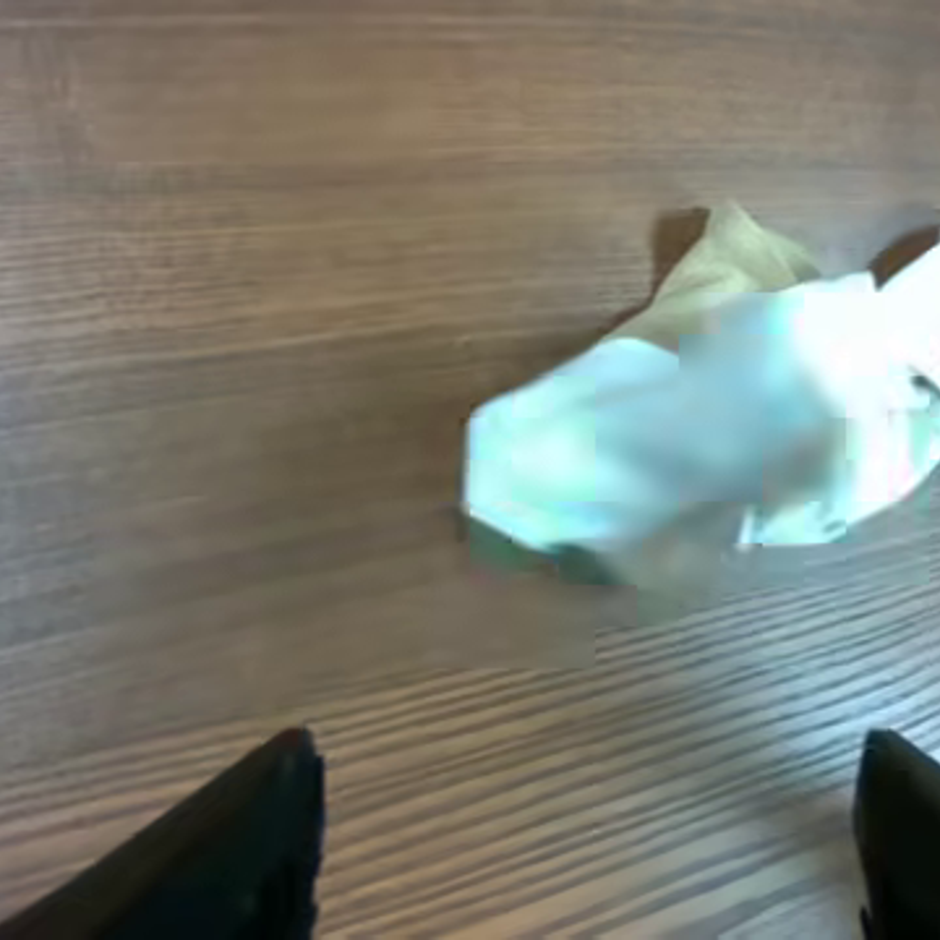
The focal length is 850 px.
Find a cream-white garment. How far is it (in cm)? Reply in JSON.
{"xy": [761, 413], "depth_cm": 34.2}
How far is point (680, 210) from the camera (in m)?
0.343
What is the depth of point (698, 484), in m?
0.342
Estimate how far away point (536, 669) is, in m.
0.322
